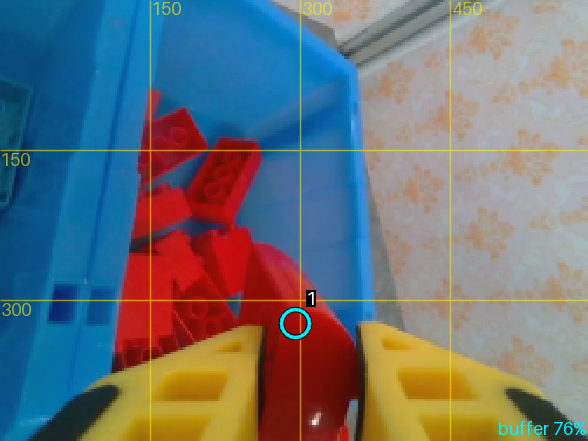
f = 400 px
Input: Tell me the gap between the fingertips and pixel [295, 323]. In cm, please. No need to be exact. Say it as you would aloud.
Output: Two centimetres.
